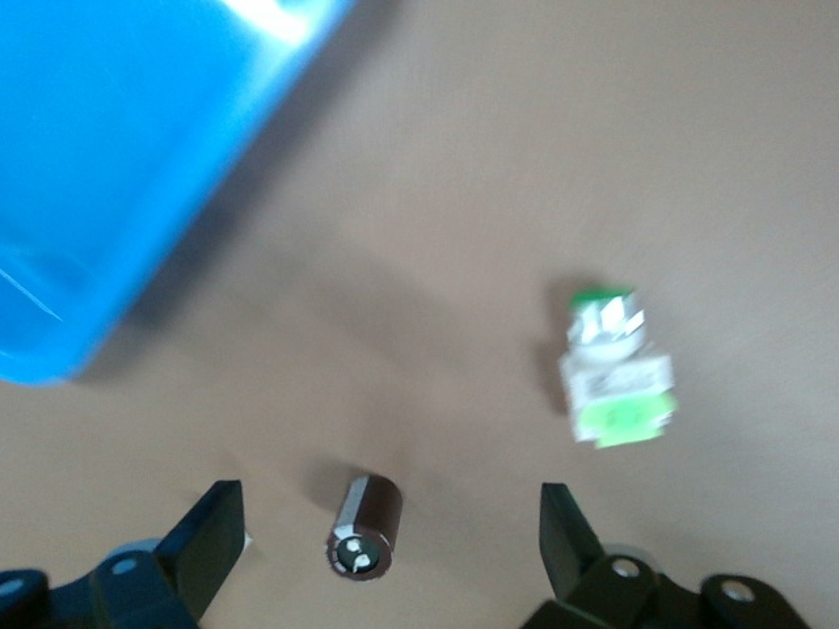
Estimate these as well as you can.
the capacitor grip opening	0.027 meters
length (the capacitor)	0.050 meters
